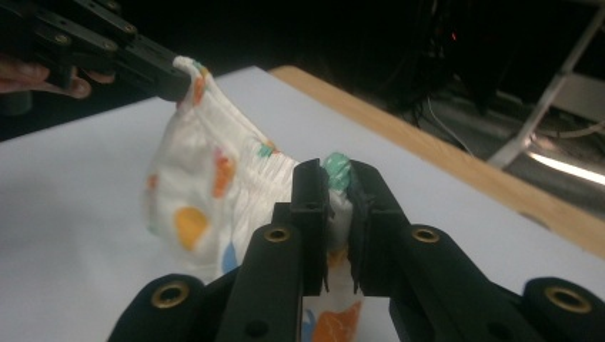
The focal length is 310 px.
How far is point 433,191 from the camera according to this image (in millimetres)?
397

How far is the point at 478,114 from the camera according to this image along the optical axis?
177.4 cm

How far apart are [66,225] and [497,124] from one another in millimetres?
1945

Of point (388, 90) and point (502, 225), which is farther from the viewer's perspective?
point (388, 90)

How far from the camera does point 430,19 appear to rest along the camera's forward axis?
147.5 centimetres

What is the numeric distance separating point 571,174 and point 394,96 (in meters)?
0.897

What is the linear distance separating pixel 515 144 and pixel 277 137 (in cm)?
154.7

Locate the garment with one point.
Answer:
[206, 193]

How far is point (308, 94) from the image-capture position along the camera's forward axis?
61.5 centimetres

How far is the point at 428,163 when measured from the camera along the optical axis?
0.439m

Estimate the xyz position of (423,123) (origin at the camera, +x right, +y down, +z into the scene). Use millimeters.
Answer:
(661, -258, 1689)

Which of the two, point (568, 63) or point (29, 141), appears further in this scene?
point (568, 63)

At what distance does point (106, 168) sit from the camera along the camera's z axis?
0.399 metres

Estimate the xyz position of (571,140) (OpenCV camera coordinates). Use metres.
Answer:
(1.384, -0.155, 1.580)

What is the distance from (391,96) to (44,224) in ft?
5.414

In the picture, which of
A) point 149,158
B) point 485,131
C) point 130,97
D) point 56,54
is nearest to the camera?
point 56,54

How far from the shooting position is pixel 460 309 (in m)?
0.050

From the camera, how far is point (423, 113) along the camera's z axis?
176.1cm
